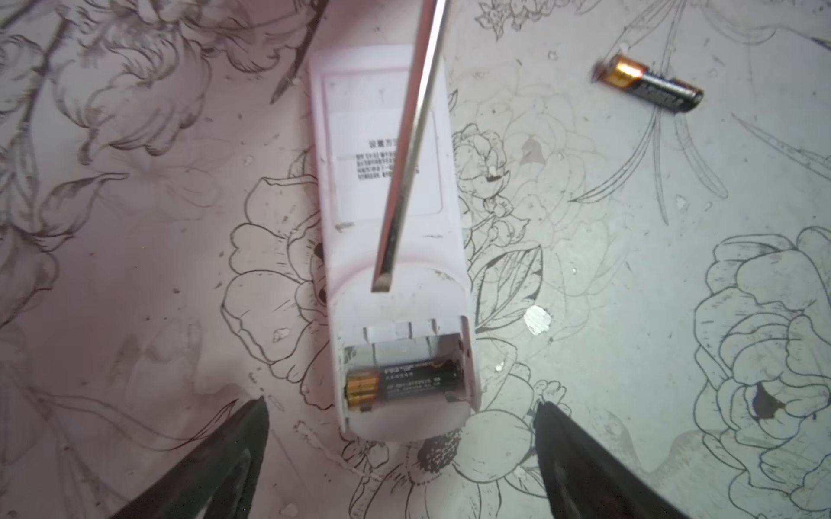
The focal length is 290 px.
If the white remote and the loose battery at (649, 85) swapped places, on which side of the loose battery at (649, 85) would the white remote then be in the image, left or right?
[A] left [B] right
B

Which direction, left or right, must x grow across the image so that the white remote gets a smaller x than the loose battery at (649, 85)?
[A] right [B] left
A

